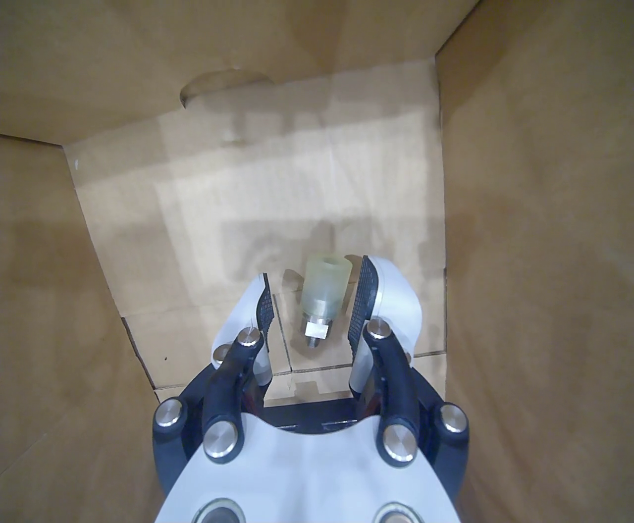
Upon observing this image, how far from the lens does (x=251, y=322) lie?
9.5 centimetres

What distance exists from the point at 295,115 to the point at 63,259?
0.523 feet

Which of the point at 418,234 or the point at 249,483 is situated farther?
the point at 418,234

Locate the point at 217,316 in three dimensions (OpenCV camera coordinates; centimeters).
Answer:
(-6.6, 3.7, 16.4)

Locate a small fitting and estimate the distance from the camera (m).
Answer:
(322, 302), 0.138 m

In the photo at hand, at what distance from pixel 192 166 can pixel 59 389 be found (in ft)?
0.460

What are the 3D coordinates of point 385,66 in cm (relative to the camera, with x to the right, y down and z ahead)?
(4.1, -11.2, 13.0)

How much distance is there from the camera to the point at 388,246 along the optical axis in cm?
15.8

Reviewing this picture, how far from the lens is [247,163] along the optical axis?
0.137m

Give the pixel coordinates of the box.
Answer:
[520,198]

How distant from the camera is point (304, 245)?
153 millimetres

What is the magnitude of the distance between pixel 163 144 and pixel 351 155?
109 mm

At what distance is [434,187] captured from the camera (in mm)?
150

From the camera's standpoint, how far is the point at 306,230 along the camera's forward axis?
0.150 m

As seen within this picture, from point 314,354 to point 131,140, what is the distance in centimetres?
18.1

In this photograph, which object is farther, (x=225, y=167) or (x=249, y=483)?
(x=225, y=167)

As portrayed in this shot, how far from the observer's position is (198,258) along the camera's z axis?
15.3 centimetres

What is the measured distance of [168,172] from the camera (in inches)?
5.44
